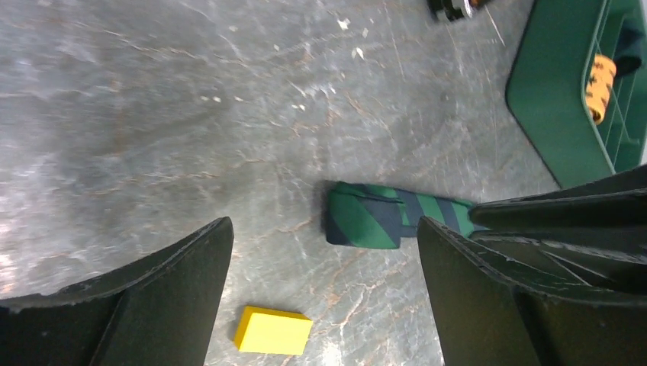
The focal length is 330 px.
Prompt: If the photo were rotated 90 degrees clockwise, would the yellow block @ (272, 332) appear below or above the dark green-and-navy plaid fabric necktie @ (374, 213)?
A: above
B: below
Response: A

Prompt: In a frame centered on the dark green-and-navy plaid fabric necktie @ (374, 213) with image x pointing right, is the x coordinate of the yellow block @ (272, 332) negative or positive?
A: negative
B: positive
Response: A

